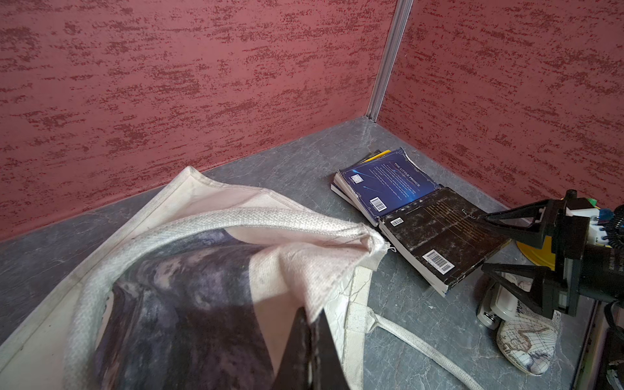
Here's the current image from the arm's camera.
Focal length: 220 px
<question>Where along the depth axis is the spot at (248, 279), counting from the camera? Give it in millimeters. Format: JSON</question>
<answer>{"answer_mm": 106}</answer>
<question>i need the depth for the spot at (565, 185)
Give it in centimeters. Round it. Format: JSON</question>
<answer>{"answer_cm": 53}</answer>
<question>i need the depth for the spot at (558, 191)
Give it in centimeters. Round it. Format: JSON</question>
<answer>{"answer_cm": 54}</answer>
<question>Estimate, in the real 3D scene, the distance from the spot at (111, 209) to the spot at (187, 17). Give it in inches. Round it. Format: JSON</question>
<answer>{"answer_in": 15}</answer>
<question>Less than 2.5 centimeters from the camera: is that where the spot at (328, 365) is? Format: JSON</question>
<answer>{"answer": false}</answer>
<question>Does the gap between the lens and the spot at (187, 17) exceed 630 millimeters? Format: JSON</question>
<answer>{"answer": false}</answer>
